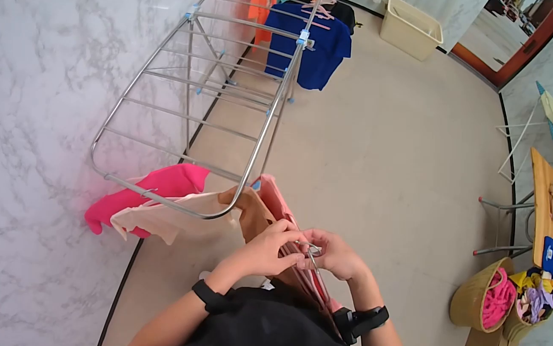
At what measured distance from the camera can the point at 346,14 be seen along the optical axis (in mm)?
1205

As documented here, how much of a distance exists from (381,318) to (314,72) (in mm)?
1379

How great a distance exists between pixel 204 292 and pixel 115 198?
0.469 m

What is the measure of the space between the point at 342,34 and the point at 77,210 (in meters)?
1.393

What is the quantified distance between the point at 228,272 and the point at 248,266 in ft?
0.111

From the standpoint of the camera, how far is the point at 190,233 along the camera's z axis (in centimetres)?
128.6

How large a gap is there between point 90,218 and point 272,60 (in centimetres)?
126.0

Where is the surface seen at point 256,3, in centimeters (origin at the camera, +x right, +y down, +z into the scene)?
(-8.3, -94.1, 123.5)

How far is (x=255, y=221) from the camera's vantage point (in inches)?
26.59

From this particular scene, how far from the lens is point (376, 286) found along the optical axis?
39.9 centimetres

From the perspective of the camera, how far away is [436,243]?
1.686 metres

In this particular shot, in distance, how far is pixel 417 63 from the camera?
2.171 m

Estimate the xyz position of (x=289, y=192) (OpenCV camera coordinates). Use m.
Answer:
(0.081, 0.121, 1.646)

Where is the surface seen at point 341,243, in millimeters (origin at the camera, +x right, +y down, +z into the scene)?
(117, 124, 445)

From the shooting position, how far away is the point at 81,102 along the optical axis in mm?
560

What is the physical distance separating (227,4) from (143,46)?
0.709 meters

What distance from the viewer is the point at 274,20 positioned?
44.09 inches

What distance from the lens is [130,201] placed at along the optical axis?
0.663m
